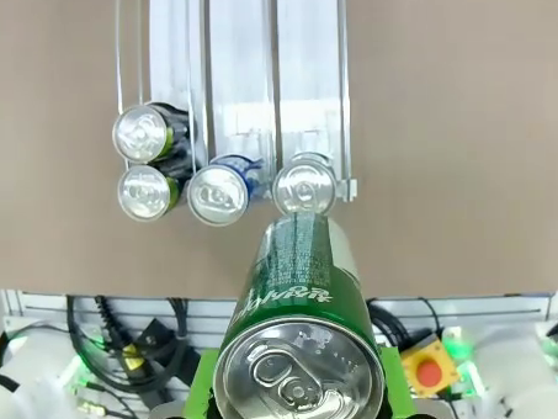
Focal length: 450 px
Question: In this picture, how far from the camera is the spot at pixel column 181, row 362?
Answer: 70.8 centimetres

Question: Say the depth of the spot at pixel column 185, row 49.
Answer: 47.6 centimetres

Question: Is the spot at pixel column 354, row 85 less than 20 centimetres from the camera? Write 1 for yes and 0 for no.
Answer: 0

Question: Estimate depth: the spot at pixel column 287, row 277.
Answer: 13.5 centimetres

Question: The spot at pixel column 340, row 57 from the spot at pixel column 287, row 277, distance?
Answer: 38.3 centimetres

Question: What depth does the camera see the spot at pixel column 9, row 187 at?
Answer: 54.6 centimetres

